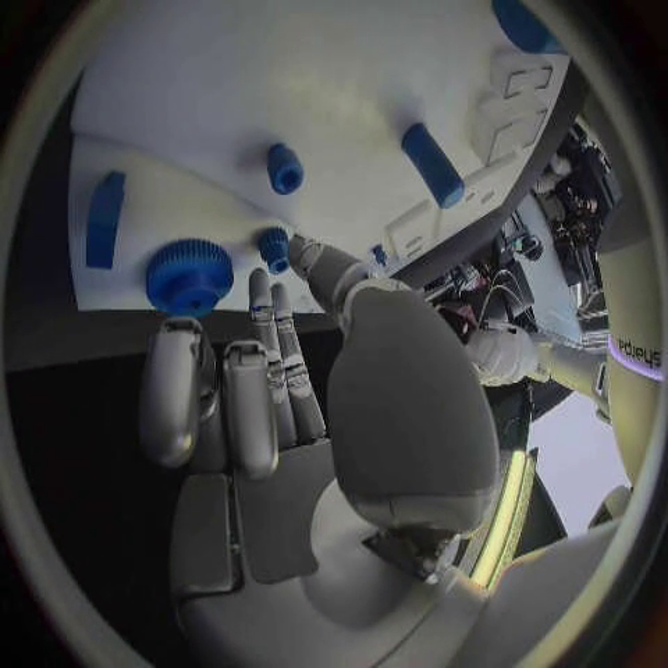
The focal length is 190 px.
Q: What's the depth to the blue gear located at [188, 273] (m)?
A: 0.093
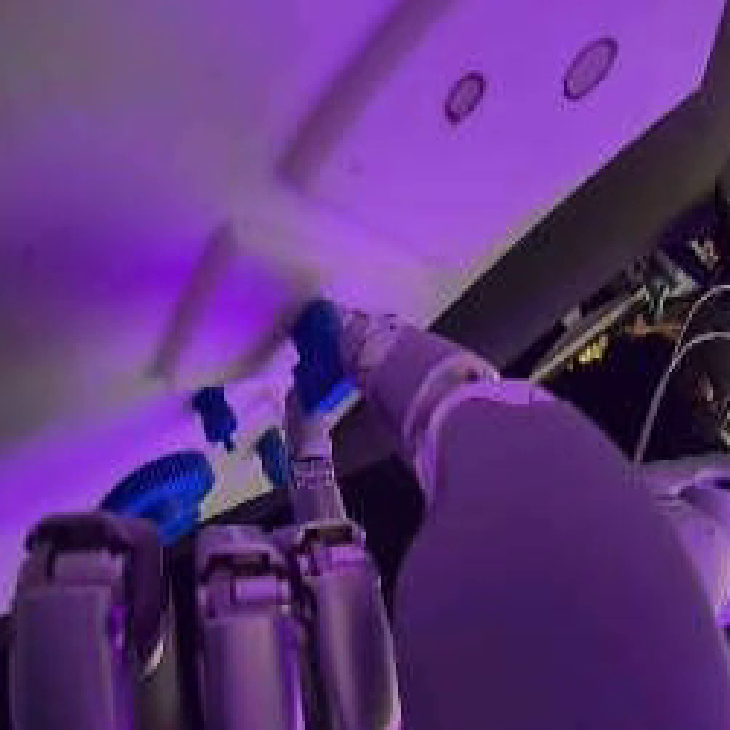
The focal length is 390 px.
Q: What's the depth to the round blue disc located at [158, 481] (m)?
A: 0.158
